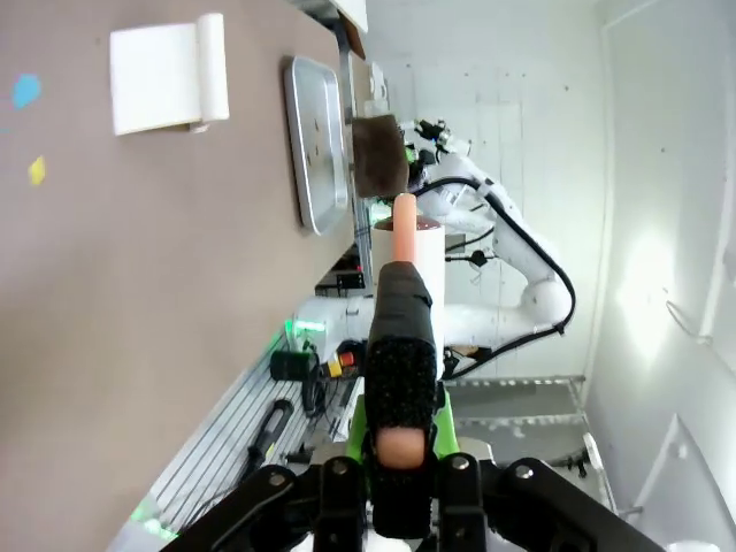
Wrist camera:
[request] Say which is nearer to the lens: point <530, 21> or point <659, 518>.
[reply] point <659, 518>
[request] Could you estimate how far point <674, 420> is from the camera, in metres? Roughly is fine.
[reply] 2.1
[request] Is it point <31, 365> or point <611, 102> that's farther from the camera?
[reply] point <611, 102>
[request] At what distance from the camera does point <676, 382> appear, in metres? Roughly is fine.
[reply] 2.1
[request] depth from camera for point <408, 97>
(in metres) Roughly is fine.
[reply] 3.5
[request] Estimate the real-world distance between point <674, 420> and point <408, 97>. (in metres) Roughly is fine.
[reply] 3.3
